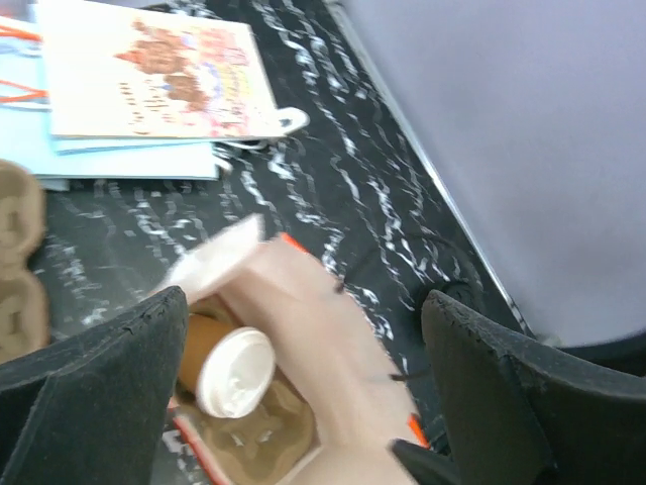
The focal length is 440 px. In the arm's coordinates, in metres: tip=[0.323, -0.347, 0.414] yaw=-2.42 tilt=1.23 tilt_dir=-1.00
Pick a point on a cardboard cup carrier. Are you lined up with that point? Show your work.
Cardboard cup carrier: pixel (295, 409)
Where the gripper would land if lowered vertically: (169, 363)
Offset right in the picture ≈ 0.134 m
Offset up in the picture ≈ -0.049 m
Picture right, in the arm's axes = (cos(yaw), sin(yaw)) = (cos(-2.42), sin(-2.42)) = (-0.751, -0.661)
Picture up, in the arm's axes = (-sin(yaw), cos(yaw)) = (0.661, -0.751)
Move = offset right × picture right + offset up × picture up = 0.134 × (-0.751, -0.661) + (-0.049) × (0.661, -0.751) = (-0.133, -0.052) m
Goal = tip + move = (0.323, -0.347) + (-0.133, -0.052) = (0.190, -0.399) m
Distance to move = √((-0.133)² + (-0.052)²) = 0.143 m
Lined up (within 0.02 m)? 0.143 ≥ 0.02, so no
